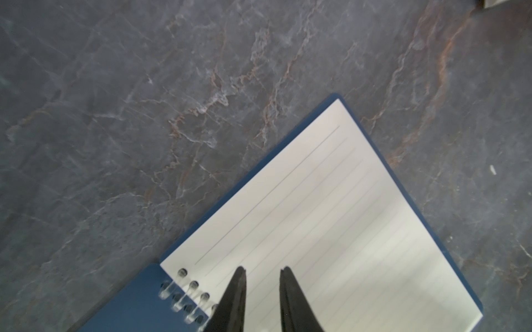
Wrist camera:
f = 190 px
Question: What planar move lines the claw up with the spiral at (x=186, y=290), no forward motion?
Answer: 4.7 centimeters to the left, then 2.6 centimeters down

